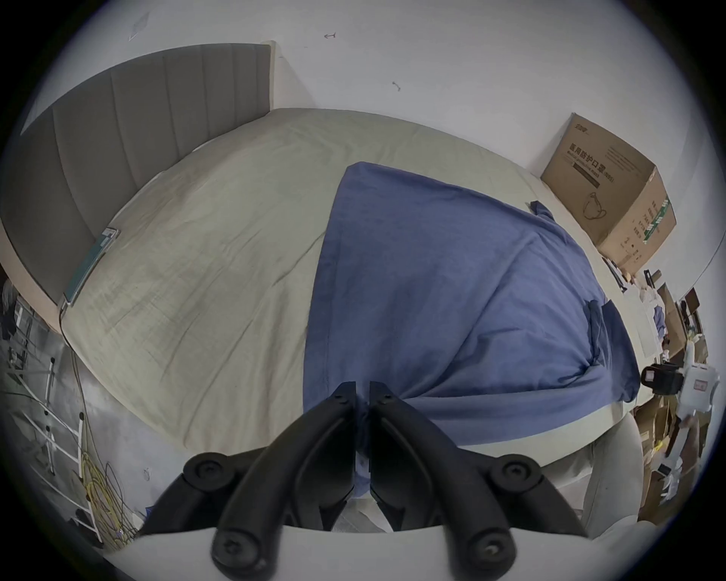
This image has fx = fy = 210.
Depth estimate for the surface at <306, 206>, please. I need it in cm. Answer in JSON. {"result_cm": 27.4}
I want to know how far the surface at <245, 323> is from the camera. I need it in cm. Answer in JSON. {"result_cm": 17.0}
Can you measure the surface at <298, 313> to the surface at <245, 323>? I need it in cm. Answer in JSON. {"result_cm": 4.9}
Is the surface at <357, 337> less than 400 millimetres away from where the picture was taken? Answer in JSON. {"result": true}
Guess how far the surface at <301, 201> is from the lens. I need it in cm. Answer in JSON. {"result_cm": 28.1}
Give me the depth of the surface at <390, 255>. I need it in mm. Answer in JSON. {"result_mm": 242}
